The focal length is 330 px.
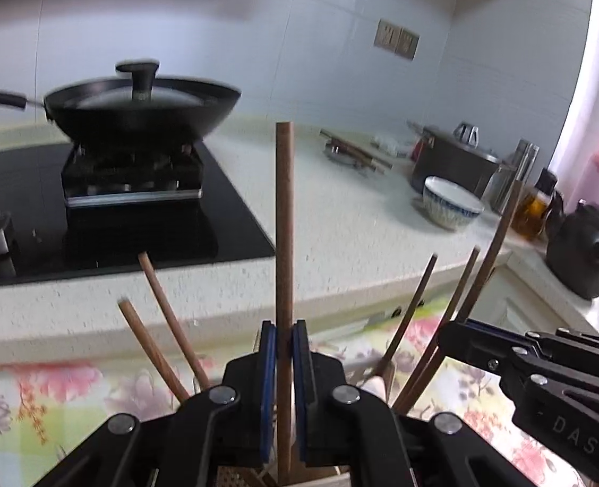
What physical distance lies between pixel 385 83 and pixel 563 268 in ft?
2.458

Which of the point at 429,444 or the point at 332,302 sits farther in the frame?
the point at 332,302

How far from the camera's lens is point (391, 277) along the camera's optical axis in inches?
16.75

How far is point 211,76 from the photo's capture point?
2.325 feet

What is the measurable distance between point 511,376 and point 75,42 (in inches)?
33.56

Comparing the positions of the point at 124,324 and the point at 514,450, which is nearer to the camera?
the point at 124,324

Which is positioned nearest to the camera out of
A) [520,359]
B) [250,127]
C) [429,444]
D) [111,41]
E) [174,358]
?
[429,444]

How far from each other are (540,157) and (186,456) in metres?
1.022

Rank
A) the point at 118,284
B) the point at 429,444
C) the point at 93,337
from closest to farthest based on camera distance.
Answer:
the point at 429,444 < the point at 93,337 < the point at 118,284

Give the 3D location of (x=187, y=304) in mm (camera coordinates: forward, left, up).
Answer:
(303, 109, -59)

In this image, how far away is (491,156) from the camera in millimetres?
619

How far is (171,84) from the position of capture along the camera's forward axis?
515 mm

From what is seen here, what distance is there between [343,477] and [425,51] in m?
1.171

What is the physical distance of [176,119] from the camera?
1.219 feet

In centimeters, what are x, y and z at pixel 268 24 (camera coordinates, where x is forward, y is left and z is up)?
(68.5, 7.1, 54.8)

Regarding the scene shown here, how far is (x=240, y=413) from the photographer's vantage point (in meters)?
0.074

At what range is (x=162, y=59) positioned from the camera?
2.054 feet

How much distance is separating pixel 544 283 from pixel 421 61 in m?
0.800

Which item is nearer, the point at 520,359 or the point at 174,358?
the point at 520,359

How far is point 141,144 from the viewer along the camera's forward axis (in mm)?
393

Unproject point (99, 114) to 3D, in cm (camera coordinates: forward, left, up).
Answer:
(31.2, 23.4, 15.4)

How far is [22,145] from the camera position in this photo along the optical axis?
50.7cm

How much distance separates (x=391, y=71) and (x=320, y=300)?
87.3 cm
